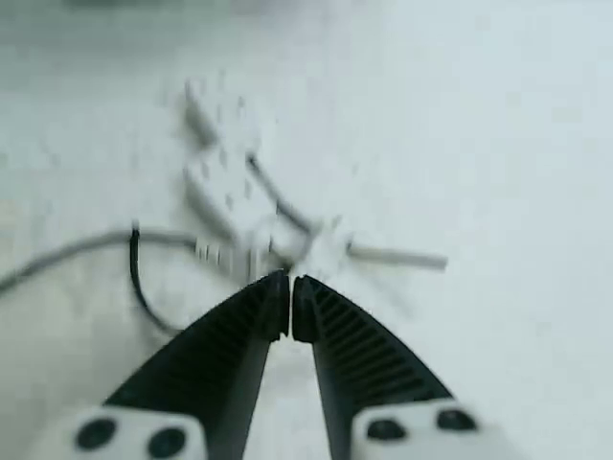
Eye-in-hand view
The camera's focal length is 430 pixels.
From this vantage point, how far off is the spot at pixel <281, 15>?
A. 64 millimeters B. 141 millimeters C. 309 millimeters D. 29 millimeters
C. 309 millimeters
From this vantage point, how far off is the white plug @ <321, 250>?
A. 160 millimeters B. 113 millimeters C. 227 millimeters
C. 227 millimeters
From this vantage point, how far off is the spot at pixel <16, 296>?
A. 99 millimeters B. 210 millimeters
B. 210 millimeters
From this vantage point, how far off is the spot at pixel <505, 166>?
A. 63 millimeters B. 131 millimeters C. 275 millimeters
C. 275 millimeters
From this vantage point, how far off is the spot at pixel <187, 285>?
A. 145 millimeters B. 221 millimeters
B. 221 millimeters
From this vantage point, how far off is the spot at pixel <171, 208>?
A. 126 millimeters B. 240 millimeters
B. 240 millimeters
